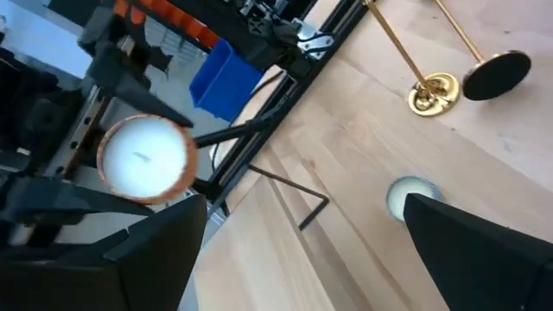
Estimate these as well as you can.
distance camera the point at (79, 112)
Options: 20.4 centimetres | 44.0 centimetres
20.4 centimetres
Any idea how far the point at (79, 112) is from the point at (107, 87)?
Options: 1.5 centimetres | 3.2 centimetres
3.2 centimetres
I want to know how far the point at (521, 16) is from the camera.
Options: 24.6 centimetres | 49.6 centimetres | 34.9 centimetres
34.9 centimetres
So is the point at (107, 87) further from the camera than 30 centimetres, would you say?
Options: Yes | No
No
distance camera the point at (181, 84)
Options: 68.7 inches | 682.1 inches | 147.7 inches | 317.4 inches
147.7 inches
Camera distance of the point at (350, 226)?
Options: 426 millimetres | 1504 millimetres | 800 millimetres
426 millimetres
